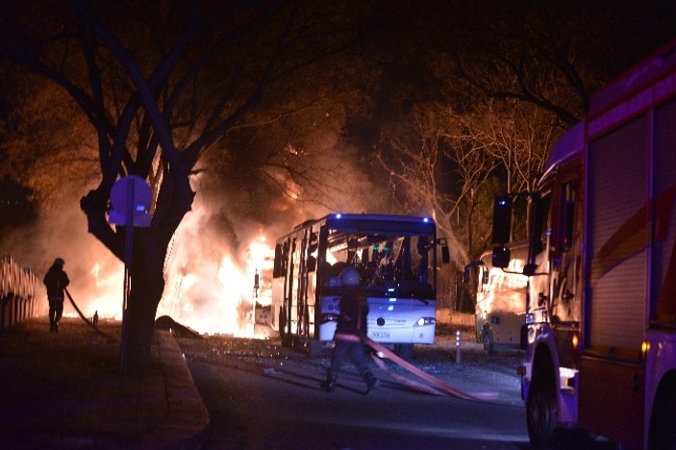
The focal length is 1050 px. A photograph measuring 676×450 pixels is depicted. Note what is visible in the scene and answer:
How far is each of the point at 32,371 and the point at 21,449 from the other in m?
6.82

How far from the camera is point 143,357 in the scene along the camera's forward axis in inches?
635

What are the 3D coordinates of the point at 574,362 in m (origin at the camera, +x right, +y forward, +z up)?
(1.93, 8.55, -1.12)

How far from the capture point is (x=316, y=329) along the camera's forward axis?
2322 cm

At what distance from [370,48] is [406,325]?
235 inches

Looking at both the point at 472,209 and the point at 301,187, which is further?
the point at 472,209

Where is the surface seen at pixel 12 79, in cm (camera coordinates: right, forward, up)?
(-805, 2592, 360)

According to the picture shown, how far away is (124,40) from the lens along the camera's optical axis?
2178cm

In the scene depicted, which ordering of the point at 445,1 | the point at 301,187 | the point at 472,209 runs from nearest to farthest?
1. the point at 445,1
2. the point at 301,187
3. the point at 472,209

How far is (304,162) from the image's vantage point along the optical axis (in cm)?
3594

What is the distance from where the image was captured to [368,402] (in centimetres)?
1490

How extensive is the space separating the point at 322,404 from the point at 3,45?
738cm

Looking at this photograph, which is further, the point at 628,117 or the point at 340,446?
the point at 340,446

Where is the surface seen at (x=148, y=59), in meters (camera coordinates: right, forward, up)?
(-4.09, 22.66, 3.58)

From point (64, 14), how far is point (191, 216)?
34191 mm

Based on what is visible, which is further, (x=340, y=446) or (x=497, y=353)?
(x=497, y=353)

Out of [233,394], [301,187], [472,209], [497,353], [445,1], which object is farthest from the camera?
[472,209]

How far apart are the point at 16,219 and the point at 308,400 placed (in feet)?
135

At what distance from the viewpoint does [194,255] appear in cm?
5531

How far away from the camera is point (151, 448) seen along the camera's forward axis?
8969 millimetres

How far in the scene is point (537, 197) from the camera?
10.3 meters

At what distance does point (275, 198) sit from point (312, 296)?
23246 millimetres

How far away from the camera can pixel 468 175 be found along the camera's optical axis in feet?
131
